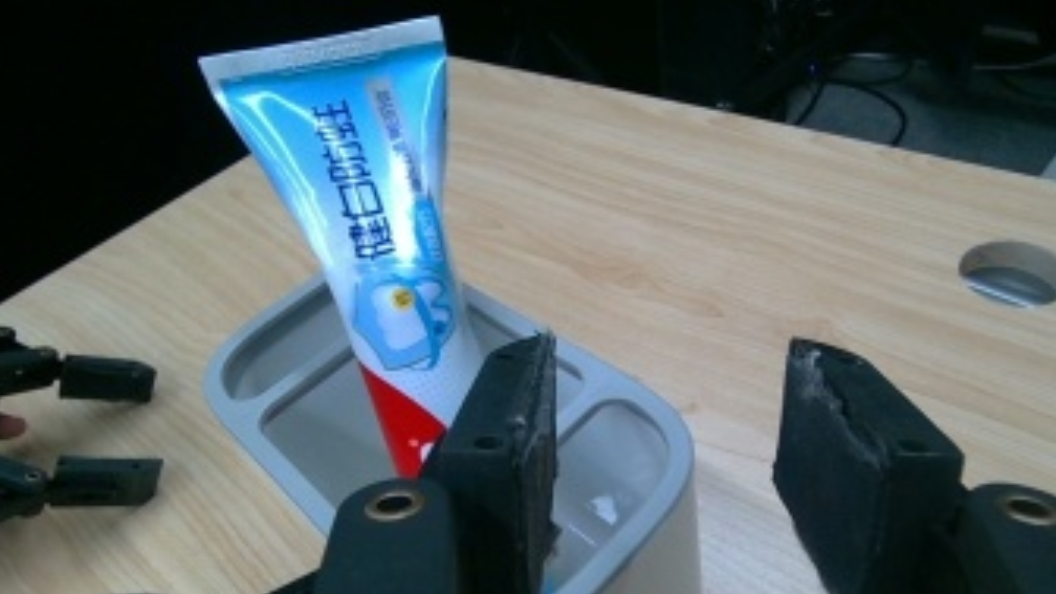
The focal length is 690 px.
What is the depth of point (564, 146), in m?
0.473
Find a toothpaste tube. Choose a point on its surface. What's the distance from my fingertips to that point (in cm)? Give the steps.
Where the fingertips would meet: at (668, 410), depth ≈ 11.2 cm
Toothpaste tube: at (331, 102), depth ≈ 16.8 cm
Ahead = object depth - fingertip depth = 16.8 - 11.2 = 5.6 cm
Right of the fingertips ≈ -7.9 cm
Down from the fingertips ≈ -7.3 cm
Straight-line distance = sqrt(ahead^2 + right^2 + down^2) = sqrt(5.6^2 + (-7.9)^2 + (-7.3)^2) = 12.1 cm
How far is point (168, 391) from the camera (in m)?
0.370
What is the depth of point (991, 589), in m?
0.063
